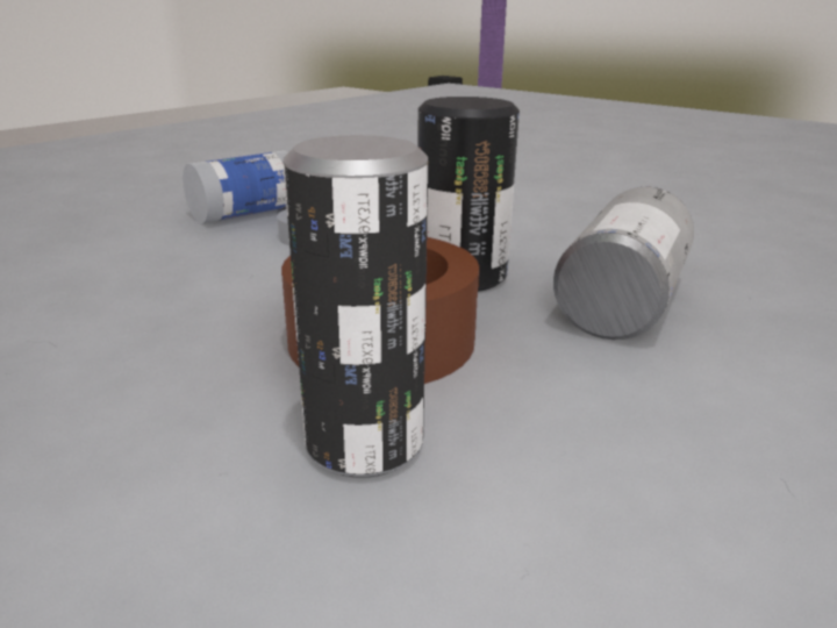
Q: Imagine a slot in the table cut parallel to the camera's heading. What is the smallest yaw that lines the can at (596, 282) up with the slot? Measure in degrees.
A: 27
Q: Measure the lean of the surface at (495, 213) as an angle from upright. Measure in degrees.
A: 0
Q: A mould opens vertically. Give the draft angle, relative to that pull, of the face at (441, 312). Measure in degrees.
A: 0
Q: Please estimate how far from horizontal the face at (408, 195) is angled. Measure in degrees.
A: 90
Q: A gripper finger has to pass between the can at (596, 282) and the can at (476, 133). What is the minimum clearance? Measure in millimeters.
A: 47
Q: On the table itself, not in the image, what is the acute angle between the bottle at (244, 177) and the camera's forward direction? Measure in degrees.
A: 51
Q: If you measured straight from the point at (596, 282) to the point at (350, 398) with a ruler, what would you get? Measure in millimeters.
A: 185
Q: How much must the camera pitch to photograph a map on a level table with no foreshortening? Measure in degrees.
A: 64
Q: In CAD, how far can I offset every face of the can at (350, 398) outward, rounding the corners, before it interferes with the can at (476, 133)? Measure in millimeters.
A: 149
